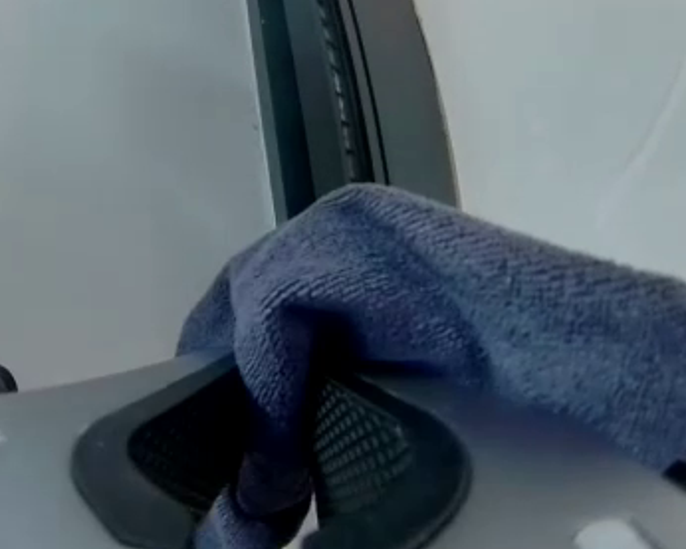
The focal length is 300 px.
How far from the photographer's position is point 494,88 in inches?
5.33

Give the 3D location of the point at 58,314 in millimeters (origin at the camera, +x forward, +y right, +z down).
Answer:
(176, -220, 45)

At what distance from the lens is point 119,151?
175 millimetres

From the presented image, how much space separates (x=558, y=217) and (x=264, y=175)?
7.83 inches

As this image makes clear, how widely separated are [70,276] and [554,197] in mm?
317

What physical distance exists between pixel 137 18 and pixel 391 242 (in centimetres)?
28.1

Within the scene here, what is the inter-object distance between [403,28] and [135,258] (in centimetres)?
25.6

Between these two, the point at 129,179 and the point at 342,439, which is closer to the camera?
the point at 342,439

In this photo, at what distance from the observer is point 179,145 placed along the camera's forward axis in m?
0.196

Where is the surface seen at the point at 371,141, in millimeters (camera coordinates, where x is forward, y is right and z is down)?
(158, 18, -73)

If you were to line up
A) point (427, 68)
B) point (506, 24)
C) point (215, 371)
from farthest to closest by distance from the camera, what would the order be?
point (427, 68)
point (506, 24)
point (215, 371)

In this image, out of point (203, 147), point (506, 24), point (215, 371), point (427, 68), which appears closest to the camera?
point (215, 371)

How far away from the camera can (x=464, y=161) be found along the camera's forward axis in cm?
16.7

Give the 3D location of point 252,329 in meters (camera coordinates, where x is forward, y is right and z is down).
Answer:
(0.084, -0.025, 0.017)

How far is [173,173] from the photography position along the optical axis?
0.198 m

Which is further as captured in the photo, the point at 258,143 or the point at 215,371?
the point at 258,143

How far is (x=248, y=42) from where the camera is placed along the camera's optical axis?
19.8 cm

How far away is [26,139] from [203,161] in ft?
0.499

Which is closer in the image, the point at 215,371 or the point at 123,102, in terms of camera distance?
the point at 215,371

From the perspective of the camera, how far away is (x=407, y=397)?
0.256 feet

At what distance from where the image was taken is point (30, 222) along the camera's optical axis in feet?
0.497

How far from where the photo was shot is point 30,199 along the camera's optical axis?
0.148 m

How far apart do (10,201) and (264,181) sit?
0.212 m
